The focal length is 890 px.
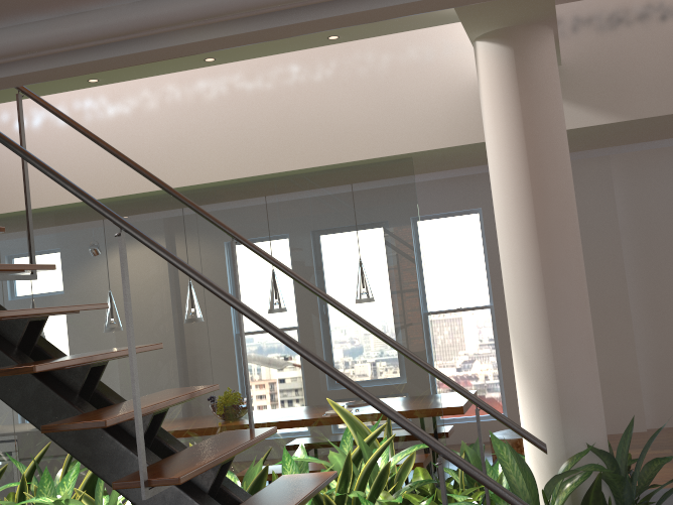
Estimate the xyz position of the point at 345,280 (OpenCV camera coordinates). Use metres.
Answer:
(0.05, 0.14, 4.60)

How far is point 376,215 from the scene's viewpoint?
4557mm

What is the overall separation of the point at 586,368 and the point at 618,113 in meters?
1.36

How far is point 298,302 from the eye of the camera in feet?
15.3

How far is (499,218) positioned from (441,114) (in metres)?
0.99

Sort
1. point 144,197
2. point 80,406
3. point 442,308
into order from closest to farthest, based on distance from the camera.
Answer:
point 80,406 → point 144,197 → point 442,308

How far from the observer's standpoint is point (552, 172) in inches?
134

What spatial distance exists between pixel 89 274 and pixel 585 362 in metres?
2.82

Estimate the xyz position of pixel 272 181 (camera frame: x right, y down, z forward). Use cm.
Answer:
(-33, -37, 471)

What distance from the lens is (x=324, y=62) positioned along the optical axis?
4489 millimetres

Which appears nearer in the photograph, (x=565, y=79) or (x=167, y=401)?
(x=167, y=401)

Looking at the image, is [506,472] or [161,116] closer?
[506,472]

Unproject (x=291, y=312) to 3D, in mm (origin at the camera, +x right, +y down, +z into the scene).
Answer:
(-230, 312, 4668)

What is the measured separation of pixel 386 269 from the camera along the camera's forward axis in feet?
14.9

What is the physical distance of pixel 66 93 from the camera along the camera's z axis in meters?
4.88

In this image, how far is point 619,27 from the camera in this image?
4.10 metres

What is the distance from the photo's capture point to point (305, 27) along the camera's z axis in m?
2.18

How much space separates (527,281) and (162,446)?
147cm

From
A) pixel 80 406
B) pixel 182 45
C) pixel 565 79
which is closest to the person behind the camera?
pixel 182 45

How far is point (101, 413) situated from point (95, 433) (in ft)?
0.44

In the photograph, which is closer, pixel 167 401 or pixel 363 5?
pixel 363 5

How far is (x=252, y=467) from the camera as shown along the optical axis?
4.37 m

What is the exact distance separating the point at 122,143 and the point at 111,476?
244 cm
